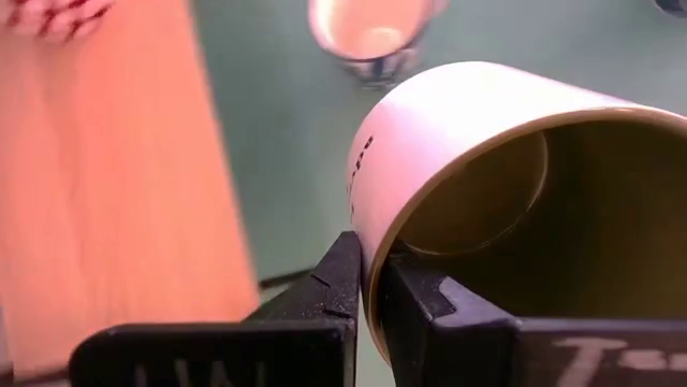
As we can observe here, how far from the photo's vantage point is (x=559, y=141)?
13.1cm

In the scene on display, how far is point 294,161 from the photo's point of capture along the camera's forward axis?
0.372m

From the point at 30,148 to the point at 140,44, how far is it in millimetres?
109

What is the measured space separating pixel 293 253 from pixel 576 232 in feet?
0.918

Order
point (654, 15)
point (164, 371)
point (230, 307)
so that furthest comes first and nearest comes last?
1. point (654, 15)
2. point (230, 307)
3. point (164, 371)

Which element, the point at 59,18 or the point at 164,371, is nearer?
the point at 164,371

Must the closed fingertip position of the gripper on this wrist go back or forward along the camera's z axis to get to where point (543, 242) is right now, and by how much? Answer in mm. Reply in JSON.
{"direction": "forward", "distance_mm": 30}

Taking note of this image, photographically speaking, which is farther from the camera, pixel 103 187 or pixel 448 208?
pixel 103 187

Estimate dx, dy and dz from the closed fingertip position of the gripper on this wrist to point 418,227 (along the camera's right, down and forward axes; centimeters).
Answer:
(2.3, -0.4, 3.9)

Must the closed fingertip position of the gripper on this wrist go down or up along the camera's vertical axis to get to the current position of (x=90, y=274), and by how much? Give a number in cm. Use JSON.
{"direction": "down", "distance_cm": 3.7}

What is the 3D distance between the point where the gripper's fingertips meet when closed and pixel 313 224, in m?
0.258

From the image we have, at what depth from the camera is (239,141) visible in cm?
38.8

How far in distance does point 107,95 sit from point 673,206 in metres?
0.297

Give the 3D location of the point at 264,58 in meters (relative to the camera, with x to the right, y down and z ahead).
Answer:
(-0.085, -0.150, 0.386)

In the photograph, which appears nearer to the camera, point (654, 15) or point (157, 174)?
point (157, 174)

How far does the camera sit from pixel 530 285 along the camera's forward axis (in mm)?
133

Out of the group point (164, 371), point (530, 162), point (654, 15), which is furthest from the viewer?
point (654, 15)

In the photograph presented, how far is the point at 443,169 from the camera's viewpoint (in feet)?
0.250

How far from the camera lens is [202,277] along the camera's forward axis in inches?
8.80

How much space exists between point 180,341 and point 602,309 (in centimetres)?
13.5

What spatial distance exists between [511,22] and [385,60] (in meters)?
0.163

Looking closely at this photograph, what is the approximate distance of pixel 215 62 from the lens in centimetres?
39.9

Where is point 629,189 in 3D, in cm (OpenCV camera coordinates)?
(9.5, -0.1, 11.3)

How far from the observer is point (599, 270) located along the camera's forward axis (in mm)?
121

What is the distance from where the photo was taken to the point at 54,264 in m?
0.239

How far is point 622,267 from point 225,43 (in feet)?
1.351

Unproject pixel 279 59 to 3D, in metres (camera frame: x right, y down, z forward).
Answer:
(-0.067, -0.148, 0.382)
